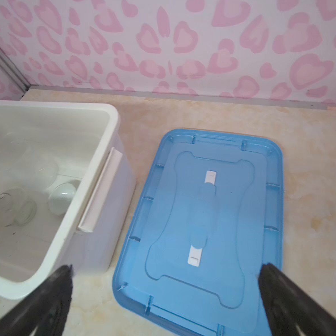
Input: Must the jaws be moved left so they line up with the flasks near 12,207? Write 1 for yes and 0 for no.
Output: 1
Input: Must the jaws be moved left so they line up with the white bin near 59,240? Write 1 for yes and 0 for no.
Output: 1
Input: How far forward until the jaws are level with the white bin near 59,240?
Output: 8.1 cm.
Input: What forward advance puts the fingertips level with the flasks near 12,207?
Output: 24.5 cm.
